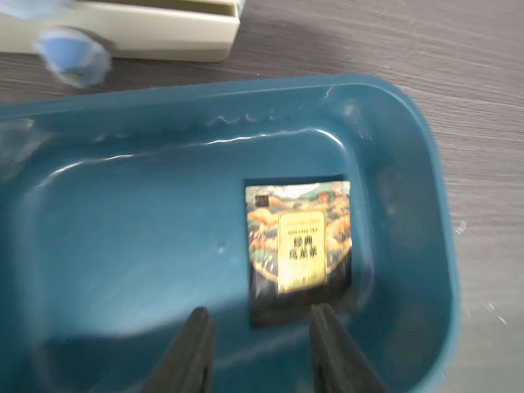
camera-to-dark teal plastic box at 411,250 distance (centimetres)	18.0
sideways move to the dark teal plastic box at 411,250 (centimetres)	right by 10.2
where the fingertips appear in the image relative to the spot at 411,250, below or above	below
